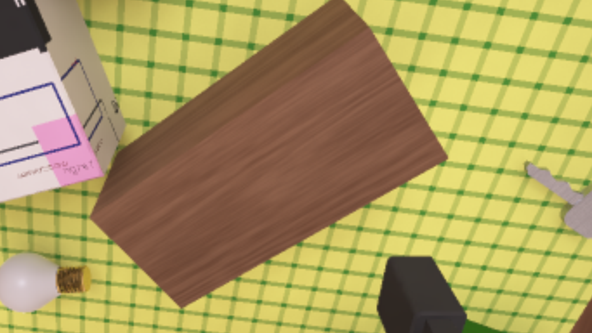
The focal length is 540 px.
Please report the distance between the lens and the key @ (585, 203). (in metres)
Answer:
0.239 metres
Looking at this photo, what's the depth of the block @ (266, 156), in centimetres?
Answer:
16.3 centimetres
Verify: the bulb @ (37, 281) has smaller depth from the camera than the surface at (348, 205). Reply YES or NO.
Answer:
NO
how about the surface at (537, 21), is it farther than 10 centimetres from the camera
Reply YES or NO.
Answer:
YES
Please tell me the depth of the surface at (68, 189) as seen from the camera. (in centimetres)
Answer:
21.5 centimetres
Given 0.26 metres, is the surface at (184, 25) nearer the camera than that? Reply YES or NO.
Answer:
YES
